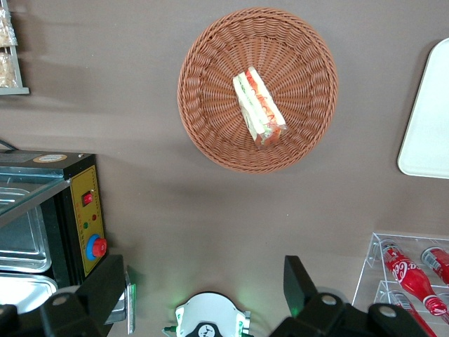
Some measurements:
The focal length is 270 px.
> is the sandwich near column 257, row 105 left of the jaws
no
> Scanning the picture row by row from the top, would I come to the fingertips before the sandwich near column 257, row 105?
no
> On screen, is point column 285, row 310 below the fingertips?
yes
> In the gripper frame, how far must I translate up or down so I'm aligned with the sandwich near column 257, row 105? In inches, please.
up by 4.5 in
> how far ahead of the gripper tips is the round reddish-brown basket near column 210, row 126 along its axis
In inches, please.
16.6 in
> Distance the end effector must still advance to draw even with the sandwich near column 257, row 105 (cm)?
31.9 cm
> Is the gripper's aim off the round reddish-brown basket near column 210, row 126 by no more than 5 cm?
no
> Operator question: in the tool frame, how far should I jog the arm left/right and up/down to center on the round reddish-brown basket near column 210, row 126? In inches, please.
left by 0.7 in; up by 3.1 in
